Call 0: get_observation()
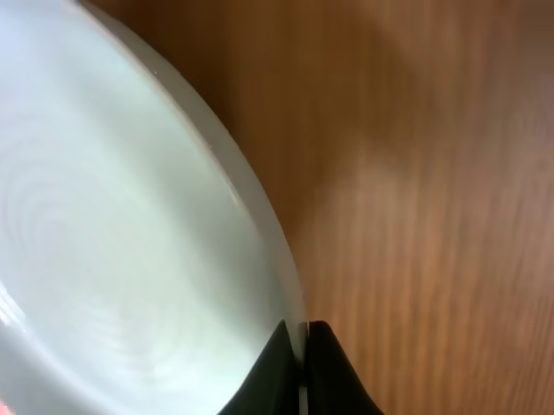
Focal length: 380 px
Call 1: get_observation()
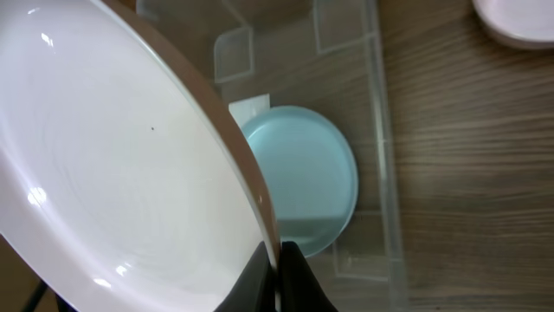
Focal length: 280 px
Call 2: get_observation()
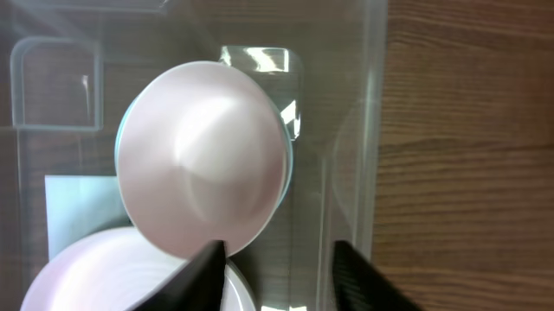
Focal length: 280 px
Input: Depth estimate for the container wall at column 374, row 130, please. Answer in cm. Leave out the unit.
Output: 24.7
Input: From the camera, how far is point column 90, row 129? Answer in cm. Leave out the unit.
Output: 24.3
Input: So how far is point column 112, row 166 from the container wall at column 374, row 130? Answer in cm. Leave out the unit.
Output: 23.3
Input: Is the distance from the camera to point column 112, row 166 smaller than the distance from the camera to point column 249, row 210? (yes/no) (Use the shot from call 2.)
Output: No.
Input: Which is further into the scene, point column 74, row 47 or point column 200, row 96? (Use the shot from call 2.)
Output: point column 74, row 47
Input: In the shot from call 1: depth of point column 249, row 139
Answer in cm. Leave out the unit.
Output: 38.3
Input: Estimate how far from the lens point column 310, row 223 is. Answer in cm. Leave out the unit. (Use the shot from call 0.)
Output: 19.9
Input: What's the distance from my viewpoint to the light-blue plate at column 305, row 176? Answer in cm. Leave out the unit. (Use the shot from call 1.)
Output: 34.7
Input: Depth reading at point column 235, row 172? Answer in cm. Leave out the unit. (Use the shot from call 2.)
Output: 21.9
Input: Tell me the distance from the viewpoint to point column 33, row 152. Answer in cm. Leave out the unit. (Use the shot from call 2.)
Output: 24.5
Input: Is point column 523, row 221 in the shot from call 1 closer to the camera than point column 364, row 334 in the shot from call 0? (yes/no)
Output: No.
